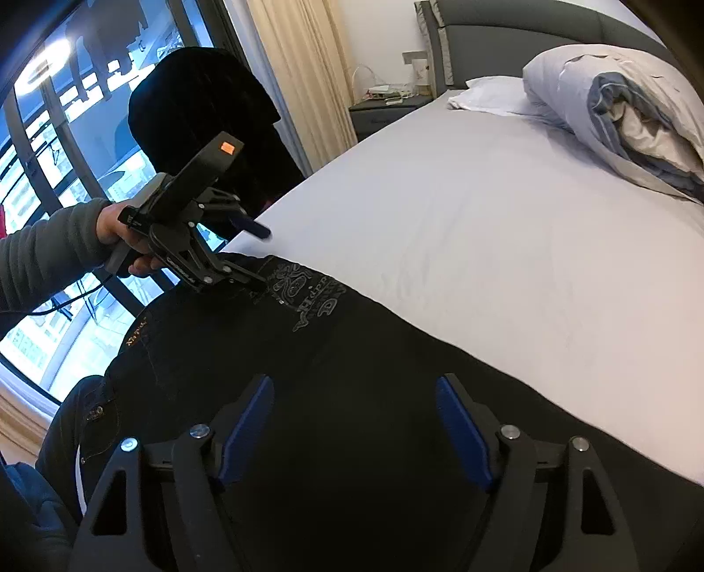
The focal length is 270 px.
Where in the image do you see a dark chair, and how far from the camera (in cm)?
(207,106), 55.3 cm

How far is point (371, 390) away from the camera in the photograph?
16.3 centimetres

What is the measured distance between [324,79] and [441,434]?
144.5 cm

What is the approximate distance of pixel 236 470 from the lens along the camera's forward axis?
0.064 meters

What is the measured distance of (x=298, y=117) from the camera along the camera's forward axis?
1033 mm

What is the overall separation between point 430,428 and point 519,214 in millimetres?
242

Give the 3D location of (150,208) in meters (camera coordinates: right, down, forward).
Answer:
(-0.177, -0.083, 0.176)

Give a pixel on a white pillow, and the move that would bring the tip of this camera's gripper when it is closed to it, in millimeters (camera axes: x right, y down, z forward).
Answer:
(484,95), offset (391, -656, 422)

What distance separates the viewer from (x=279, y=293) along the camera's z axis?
242 mm

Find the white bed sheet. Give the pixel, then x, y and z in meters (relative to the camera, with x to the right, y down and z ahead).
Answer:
(484, 220), at (0.138, -0.087, 0.250)

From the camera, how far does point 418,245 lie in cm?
25.3

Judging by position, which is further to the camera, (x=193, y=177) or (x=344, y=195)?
(x=344, y=195)

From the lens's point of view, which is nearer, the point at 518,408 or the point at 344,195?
the point at 518,408

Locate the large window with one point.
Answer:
[44, 132]

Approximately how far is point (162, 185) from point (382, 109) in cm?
130.0

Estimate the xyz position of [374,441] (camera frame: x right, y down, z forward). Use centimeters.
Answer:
(1.2, 7.9, 13.9)

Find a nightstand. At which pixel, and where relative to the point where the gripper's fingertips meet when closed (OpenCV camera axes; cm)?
(383, 110), offset (15.2, -100.8, 97.3)

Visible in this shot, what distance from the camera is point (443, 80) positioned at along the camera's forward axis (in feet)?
3.147

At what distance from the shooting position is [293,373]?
0.182 metres

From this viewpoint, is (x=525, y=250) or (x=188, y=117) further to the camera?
(x=188, y=117)

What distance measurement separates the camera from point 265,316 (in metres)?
0.225

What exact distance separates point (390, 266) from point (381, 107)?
1.279m

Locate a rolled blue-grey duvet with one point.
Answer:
(629, 115)
